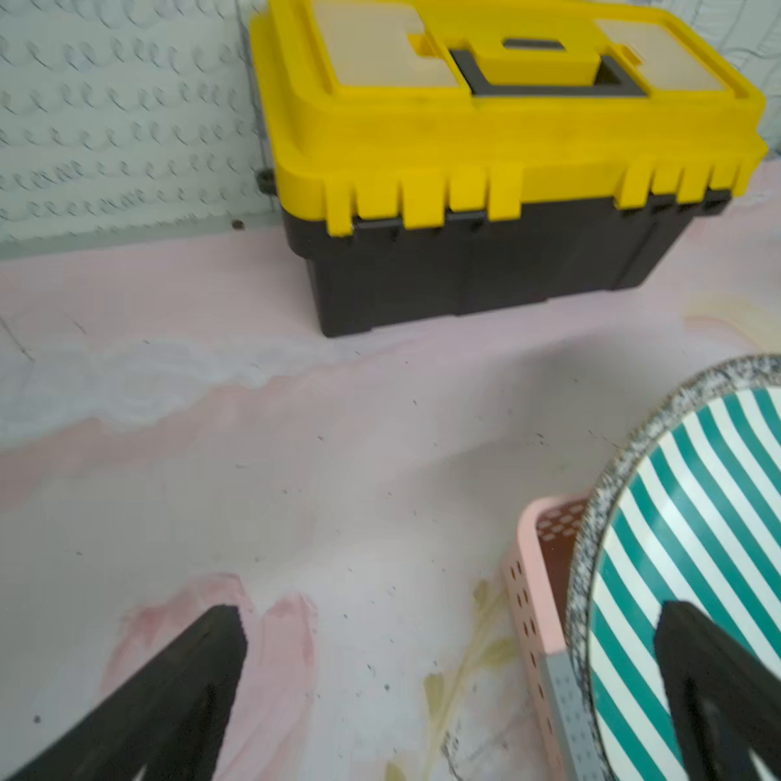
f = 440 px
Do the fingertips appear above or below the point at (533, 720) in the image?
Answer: above
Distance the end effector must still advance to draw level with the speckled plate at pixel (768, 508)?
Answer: 13.4 centimeters
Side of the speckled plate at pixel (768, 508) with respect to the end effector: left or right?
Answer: right
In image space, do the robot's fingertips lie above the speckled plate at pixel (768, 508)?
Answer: no
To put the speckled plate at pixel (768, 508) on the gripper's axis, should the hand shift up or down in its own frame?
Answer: down
